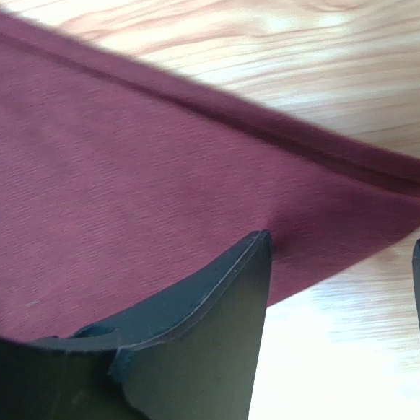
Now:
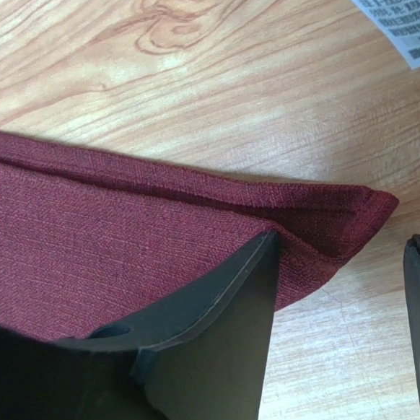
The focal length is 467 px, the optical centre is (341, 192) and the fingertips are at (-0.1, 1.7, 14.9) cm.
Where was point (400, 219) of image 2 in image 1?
out of view
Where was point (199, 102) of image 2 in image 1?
[350, 62]
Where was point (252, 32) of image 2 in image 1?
[415, 6]
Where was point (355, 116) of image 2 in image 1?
out of view
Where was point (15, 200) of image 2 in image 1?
[122, 121]
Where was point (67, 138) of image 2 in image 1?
[206, 76]
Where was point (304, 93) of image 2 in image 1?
out of view
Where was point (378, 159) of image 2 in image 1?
out of view
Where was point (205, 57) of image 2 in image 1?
[365, 21]
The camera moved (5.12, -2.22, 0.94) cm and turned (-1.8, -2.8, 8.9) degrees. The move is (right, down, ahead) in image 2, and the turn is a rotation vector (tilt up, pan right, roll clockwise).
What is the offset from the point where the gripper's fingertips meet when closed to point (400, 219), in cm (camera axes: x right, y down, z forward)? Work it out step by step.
In image 1: out of view, so can't triangulate
Depth ~ 15.2 cm
Right of the camera = (x - centre x) * depth / focal length = (400 - 341) * 15.2 / 467 = 1.9 cm
Down from the camera = (y - centre y) * depth / focal length = (219 - 192) * 15.2 / 467 = 0.9 cm
Offset = (right, down, depth) - fingertips = (1.9, 0.9, 15.2) - (-0.1, 1.7, 14.9) = (2.0, -0.8, 0.3) cm
Between the fingers? maybe
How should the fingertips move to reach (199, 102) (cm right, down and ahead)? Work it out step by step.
In image 1: (350, 62)
Lens distortion: small
Without the rotation = (350, 62) rotated by (1.8, 2.8, -8.9) degrees = (351, 44)
Disparity in x = 351 - 199 = 152 px
Pixels from centre = 351 - 341 = 10 px
Depth = (focal length * move right - pixels from centre * move ahead) / disparity = (467 * 5.12 - 10 * 0.94) / 152 = (2391.04 - 9.4) / 152 = 2381.64 / 152 = 15.7 cm
Right of the camera = (x - centre x) * depth / focal length = (199 - 341) * 15.7 / 467 = -4.8 cm
Down from the camera = (y - centre y) * depth / focal length = (102 - 192) * 15.7 / 467 = -3.0 cm
Offset = (right, down, depth) - fingertips = (-4.8, -3.0, 15.7) - (-0.1, 1.7, 14.9) = (-4.7, -4.7, 0.8) cm
Between the fingers? no
